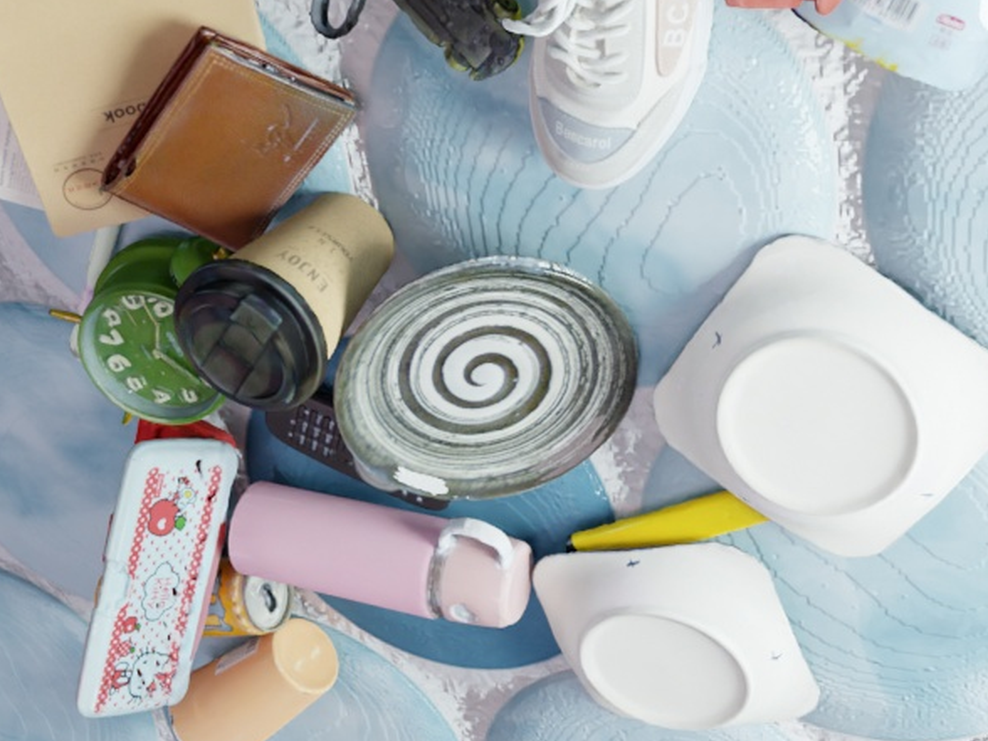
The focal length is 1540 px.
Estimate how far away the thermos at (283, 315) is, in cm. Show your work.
Opposite edges: (192, 366), (394, 241)
Actual span across the line of sight ≈ 13.4 cm
Span in the image = √((394 - 192)² + (366 - 241)²) = 238 px
Depth = focal length × actual span / span in the image = 1540 × 13.4 / 238 = 86.7 cm
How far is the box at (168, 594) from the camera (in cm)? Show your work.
Opposite edges: (188, 436), (128, 715)
Actual span across the line of sight ≈ 19.1 cm
Span in the image = √((188 - 128)² + (715 - 436)²) = 285 px
Depth = focal length × actual span / span in the image = 1540 × 19.1 / 285 = 103.2 cm
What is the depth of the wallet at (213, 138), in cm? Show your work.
Opposite edges: (284, 60), (181, 227)
Actual span across the line of sight ≈ 11.0 cm
Span in the image = √((284 - 181)² + (227 - 60)²) = 196 px
Depth = focal length × actual span / span in the image = 1540 × 11.0 / 196 = 86.4 cm
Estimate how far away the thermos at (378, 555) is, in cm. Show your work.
Opposite edges: (228, 528), (532, 584)
Actual span across the line of sight ≈ 20.2 cm
Span in the image = √((532 - 228)² + (584 - 528)²) = 309 px
Depth = focal length × actual span / span in the image = 1540 × 20.2 / 309 = 100.7 cm
